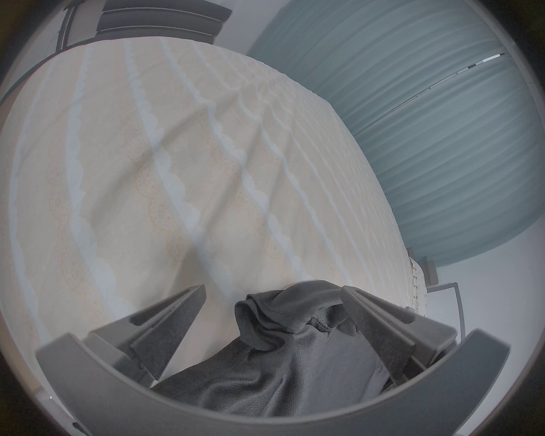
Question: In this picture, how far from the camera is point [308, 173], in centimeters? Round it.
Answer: 24 cm

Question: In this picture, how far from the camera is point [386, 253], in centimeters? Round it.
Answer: 43 cm

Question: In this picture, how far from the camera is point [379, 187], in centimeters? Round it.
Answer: 84 cm

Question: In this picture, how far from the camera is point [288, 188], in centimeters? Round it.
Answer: 19 cm

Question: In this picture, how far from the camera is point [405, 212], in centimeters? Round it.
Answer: 111 cm

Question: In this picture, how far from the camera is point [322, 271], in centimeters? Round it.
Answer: 18 cm

